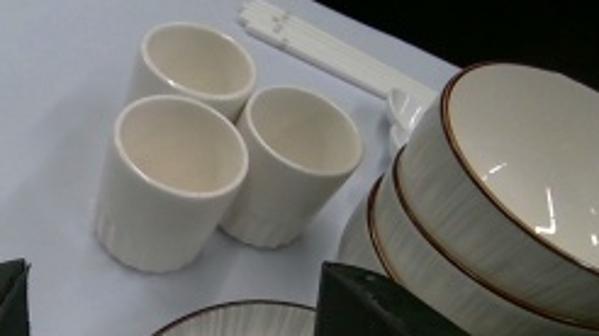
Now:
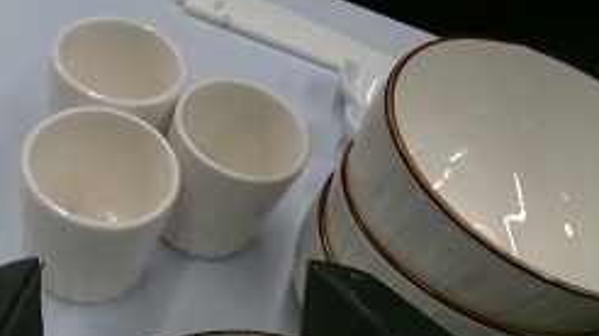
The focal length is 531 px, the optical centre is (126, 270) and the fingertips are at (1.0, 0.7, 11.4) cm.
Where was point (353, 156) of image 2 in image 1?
[404, 158]
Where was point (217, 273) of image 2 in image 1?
[265, 261]
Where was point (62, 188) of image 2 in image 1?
[145, 161]
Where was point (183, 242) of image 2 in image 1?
[238, 229]
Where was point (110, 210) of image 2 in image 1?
[185, 184]
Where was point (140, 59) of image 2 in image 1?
[215, 62]
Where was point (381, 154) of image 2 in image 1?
[432, 154]
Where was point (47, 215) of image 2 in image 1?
[130, 180]
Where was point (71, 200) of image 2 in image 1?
[153, 171]
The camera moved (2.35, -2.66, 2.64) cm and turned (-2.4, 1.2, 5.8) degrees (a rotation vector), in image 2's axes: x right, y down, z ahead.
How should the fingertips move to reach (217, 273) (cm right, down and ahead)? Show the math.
In image 1: (265, 261)
Lens distortion: small
Corrected for the turn = (265, 261) rotated by (2.4, -1.2, -5.8) degrees = (251, 225)
Disparity in y = 225 - 273 = -48 px
Pixels from centre = 225 - 270 = -45 px
Depth = (focal length × move down - pixels from centre × move ahead) / disparity = (531 × (-2.66) - (-45) × 2.64) / (-48) = (-1412.46 - (-118.8)) / (-48) = -1293.66 / (-48) = 27.0 cm
Right of the camera = (x - centre x) × depth / focal length = (217 - 126) × 27.0 / 531 = 4.6 cm
Down from the camera = (y - centre y) × depth / focal length = (273 - 270) × 27.0 / 531 = 0.2 cm
From the fingertips = (right, down, depth) - fingertips = (4.6, 0.2, 27.0) - (1.0, 0.7, 11.4) = (3.6, -0.5, 15.6) cm
Between the fingers? no
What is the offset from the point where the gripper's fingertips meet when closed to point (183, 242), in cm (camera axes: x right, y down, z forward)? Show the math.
In image 1: (238, 229)
Lens distortion: small
Corrected for the turn = (238, 229) rotated by (2.4, -1.2, -5.8) degrees = (221, 196)
Disparity in y = 196 - 242 = -46 px
Pixels from centre = 196 - 270 = -74 px
Depth = (focal length × move down - pixels from centre × move ahead) / disparity = (531 × (-2.66) - (-74) × 2.64) / (-46) = (-1412.46 - (-195.36)) / (-46) = -1217.1 / (-46) = 26.5 cm
Right of the camera = (x - centre x) × depth / focal length = (183 - 126) × 26.5 / 531 = 2.8 cm
Down from the camera = (y - centre y) × depth / focal length = (242 - 270) × 26.5 / 531 = -1.4 cm
From the fingertips = (right, down, depth) - fingertips = (2.8, -1.4, 26.5) - (1.0, 0.7, 11.4) = (1.8, -2.1, 15.1) cm
Between the fingers? no
